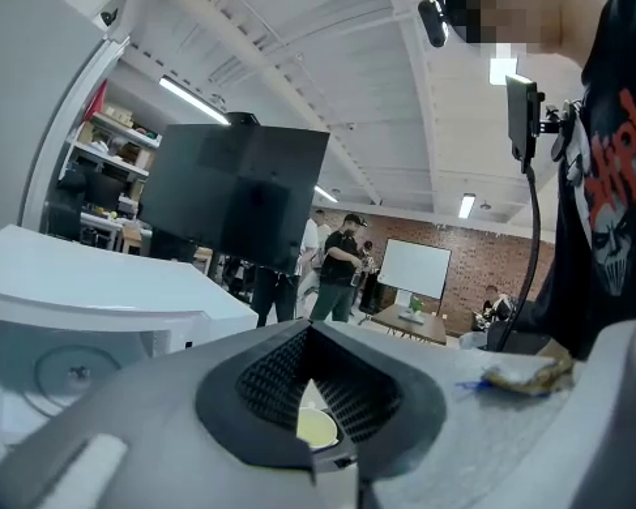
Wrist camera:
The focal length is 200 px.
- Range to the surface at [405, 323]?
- Approximately 1545 mm
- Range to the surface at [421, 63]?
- Approximately 947 mm
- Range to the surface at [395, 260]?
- Approximately 2807 mm
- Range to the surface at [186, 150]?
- Approximately 1000 mm
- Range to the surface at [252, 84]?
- Approximately 1893 mm
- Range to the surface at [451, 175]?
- Approximately 2705 mm
